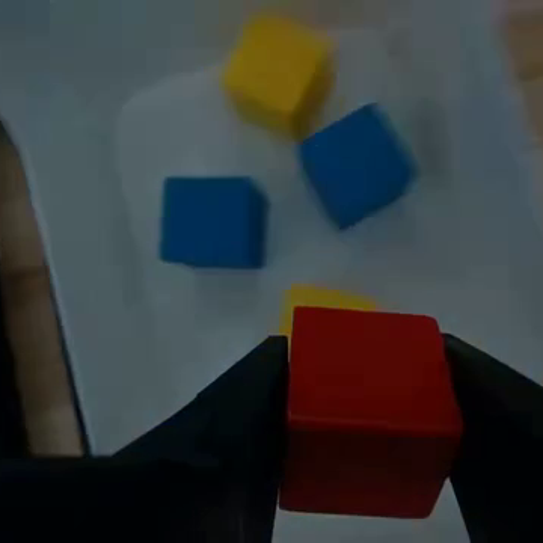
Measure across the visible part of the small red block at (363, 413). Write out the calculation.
Physical size ≈ 3.0 cm
Endpoints: (288, 408), (461, 420)
Size in pixels = sqrt((461 - 288)^2 + (420 - 408)^2) = 173 px
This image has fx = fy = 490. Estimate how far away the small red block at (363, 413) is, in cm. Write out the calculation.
Distance = focal length * physical size / size in pixels = 490 * 3.0 / 173 = 8.5 cm
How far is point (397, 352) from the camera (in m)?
0.090
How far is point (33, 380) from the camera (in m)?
0.209
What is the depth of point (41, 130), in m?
0.165
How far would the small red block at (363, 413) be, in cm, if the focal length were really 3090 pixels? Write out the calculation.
Distance = focal length * physical size / size in pixels = 3090 * 3.0 / 173 = 53.6 cm
